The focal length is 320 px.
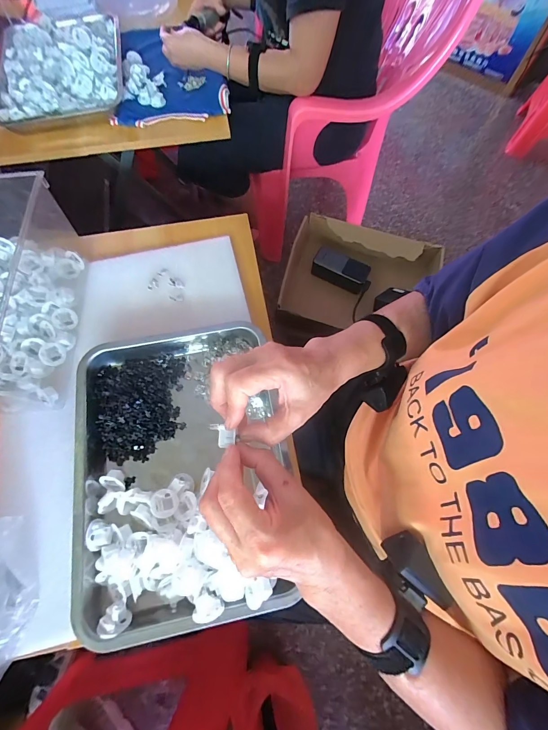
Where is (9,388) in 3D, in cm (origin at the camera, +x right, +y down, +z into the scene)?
(-39.2, 3.5, 47.0)

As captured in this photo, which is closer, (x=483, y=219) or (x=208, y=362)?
(x=208, y=362)

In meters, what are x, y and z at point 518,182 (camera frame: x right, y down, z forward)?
(1.030, -0.769, 1.338)

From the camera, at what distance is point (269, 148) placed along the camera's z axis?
86.6 cm

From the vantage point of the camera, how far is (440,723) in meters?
0.26

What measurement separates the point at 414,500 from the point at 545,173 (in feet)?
5.83

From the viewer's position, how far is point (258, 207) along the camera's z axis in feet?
3.42

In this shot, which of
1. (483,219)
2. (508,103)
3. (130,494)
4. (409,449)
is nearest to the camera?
(409,449)

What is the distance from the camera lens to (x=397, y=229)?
1.26 m

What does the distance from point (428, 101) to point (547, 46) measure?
0.63 m

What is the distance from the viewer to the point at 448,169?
1.39m

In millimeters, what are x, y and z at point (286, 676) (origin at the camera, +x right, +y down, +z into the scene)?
(28, 719, 732)

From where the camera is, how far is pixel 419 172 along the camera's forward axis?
136.8cm

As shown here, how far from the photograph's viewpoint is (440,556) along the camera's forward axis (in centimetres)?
26.4

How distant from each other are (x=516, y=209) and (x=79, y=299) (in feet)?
5.25

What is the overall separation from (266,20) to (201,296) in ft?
2.20

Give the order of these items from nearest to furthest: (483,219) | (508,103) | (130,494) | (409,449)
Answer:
(409,449)
(130,494)
(483,219)
(508,103)

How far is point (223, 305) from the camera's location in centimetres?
54.2

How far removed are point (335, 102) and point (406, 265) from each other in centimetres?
41.6

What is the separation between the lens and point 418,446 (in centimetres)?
30.4

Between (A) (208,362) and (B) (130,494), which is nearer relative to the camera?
(B) (130,494)

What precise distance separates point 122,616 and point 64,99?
938 mm

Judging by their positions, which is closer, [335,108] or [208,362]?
[208,362]
